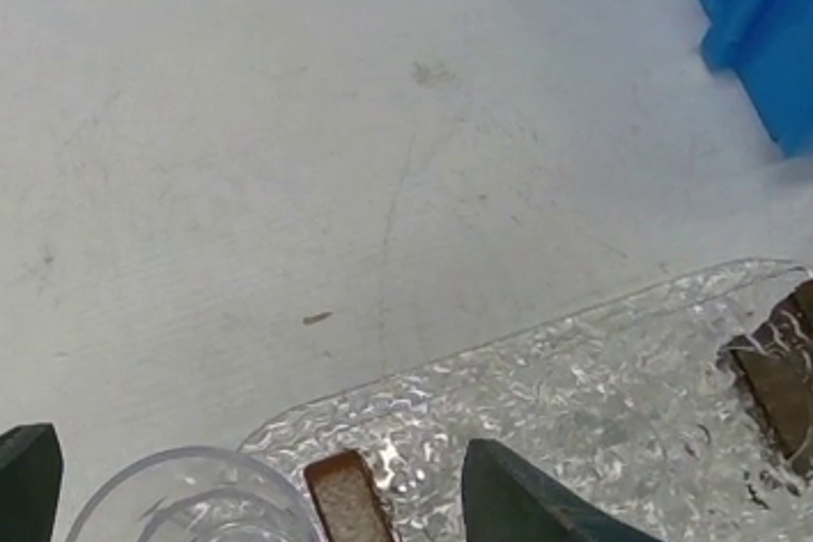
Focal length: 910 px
My fingers vs the small brown block at (341, 478): how far apart, left to right? Reply in plain English. 0.021 meters to the right to line up with the small brown block at (341, 478).
At what distance from the camera does the small brown block at (341, 478) appear? Tell me briefly. Around 0.279 meters.
